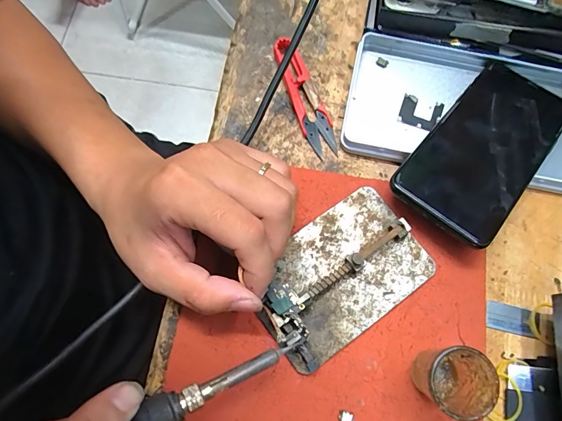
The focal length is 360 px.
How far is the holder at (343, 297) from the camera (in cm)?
23.9
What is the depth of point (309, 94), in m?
0.275
